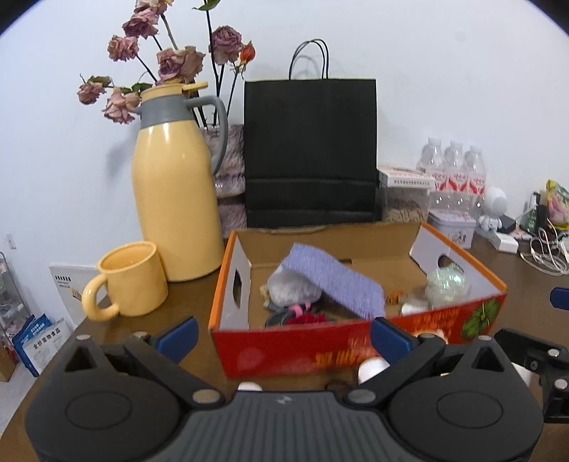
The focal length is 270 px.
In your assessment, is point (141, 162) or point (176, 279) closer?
point (141, 162)

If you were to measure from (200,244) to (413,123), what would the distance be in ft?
1.749

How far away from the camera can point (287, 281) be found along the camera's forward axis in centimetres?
31.9

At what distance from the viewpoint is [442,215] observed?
0.491 m

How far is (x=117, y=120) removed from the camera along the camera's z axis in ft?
1.146

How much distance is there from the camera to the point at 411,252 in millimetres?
446

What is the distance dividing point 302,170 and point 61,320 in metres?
1.344

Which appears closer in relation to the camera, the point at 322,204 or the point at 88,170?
the point at 322,204

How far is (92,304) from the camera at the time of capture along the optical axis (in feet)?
0.889

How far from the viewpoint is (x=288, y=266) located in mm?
296

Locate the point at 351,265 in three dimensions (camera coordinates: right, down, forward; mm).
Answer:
(113, 14, 438)

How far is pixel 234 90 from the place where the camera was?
509mm

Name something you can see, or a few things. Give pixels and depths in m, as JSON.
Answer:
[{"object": "iridescent ball", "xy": [446, 284], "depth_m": 0.281}, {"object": "toy", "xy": [372, 368], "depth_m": 0.227}, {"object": "yellow thermos jug", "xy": [177, 198], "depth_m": 0.360}, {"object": "purple cloth", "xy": [338, 284], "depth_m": 0.310}, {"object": "black paper bag", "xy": [309, 152], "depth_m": 0.469}]

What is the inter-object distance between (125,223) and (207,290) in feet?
1.649

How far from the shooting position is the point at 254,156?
48.4 cm

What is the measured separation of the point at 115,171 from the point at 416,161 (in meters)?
0.812

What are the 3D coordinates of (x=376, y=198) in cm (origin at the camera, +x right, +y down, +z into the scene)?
(18.2, -11.8, 49.9)

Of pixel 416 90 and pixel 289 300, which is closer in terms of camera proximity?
pixel 289 300
